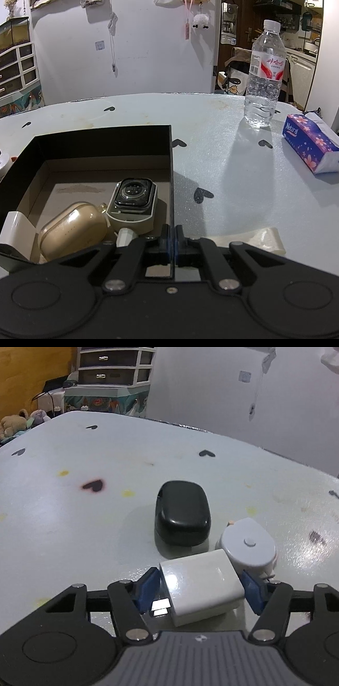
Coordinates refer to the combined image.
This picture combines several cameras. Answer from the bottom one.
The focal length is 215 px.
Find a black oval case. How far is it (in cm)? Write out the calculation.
Pixel: (182, 513)
Opposite edges: (155, 512), (210, 514)
Span in the image = √((210 − 155)² + (514 − 512)²) = 55 px
Real span ≈ 5.0 cm
Depth = focal length × real span / span in the image = 215 × 5.0 / 55 = 19.5 cm
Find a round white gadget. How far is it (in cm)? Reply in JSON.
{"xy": [246, 548], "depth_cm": 17.9}
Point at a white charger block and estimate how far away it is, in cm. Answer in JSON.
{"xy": [203, 585], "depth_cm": 13.9}
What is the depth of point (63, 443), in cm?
31.0
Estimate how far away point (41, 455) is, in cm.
27.3
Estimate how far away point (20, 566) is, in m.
0.14
